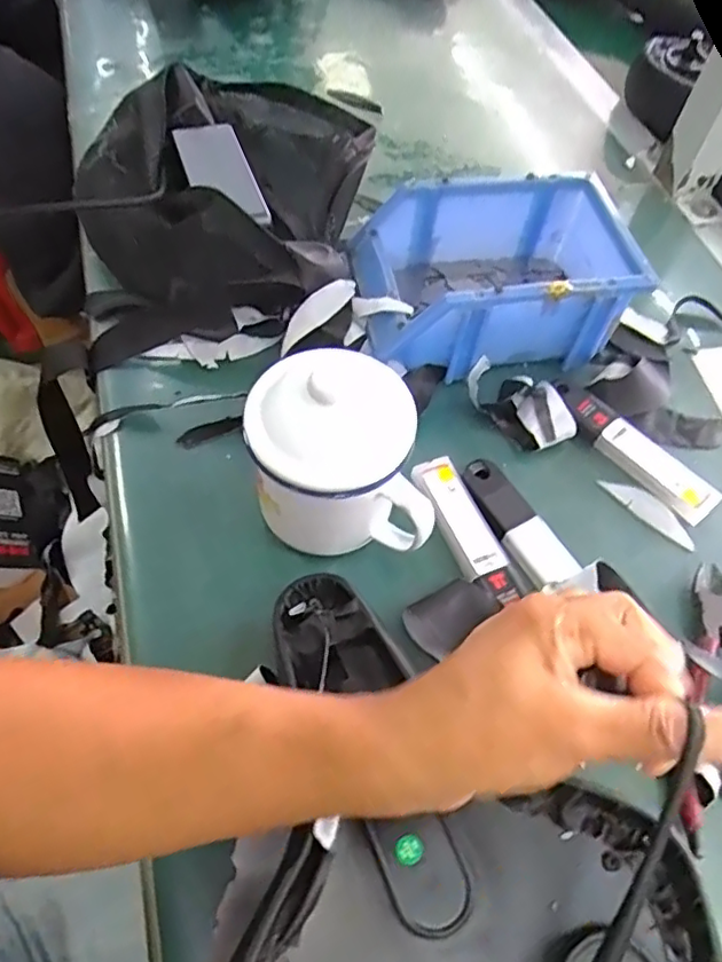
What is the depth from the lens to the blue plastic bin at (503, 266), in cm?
45.3
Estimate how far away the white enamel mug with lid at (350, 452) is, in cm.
34.6
